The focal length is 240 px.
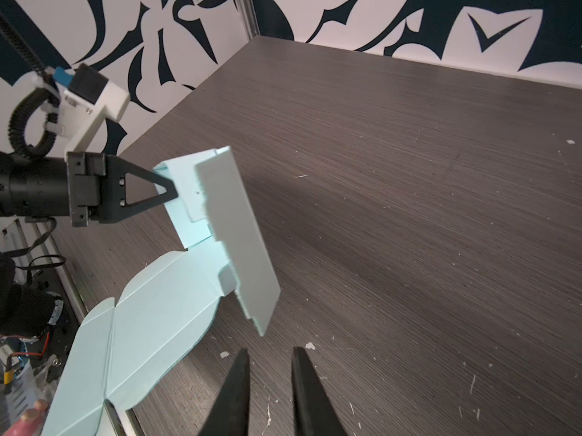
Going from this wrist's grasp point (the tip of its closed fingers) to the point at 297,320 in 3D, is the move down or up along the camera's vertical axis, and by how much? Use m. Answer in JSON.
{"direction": "down", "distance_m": 0.065}

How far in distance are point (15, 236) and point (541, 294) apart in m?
0.87

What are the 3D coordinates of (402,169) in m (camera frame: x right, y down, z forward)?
(0.165, -0.068, 0.381)

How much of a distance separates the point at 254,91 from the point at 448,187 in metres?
0.44

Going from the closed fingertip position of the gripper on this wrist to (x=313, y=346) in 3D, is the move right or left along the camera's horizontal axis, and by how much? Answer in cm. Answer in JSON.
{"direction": "right", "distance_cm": 3.3}

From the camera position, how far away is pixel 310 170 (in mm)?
414

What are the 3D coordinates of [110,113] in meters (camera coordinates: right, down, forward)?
(-0.190, -0.102, 0.242)

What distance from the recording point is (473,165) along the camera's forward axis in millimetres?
362

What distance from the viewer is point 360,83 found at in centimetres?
50.6

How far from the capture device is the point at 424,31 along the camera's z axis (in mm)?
497

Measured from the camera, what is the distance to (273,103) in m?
0.53

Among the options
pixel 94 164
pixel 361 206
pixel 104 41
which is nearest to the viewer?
pixel 94 164

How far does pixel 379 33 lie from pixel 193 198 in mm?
528

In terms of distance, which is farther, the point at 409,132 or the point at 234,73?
the point at 234,73

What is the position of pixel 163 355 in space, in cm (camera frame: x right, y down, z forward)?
(-9.6, 9.7, 17.5)

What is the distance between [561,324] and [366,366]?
0.19 metres

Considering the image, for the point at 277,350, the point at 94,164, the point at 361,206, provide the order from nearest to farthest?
the point at 94,164, the point at 277,350, the point at 361,206

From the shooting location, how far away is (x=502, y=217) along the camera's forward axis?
1.042ft

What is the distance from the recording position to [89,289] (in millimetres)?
377

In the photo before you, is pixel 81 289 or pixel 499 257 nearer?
pixel 499 257

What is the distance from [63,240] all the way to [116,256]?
0.15 meters

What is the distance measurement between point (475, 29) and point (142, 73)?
0.70 meters

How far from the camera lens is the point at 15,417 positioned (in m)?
0.29

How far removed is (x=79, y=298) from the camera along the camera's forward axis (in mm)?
374

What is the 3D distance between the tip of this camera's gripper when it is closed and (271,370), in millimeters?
213

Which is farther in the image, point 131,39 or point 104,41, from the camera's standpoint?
point 131,39

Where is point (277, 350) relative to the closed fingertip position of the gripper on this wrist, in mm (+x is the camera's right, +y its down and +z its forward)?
(-8, 94, 191)
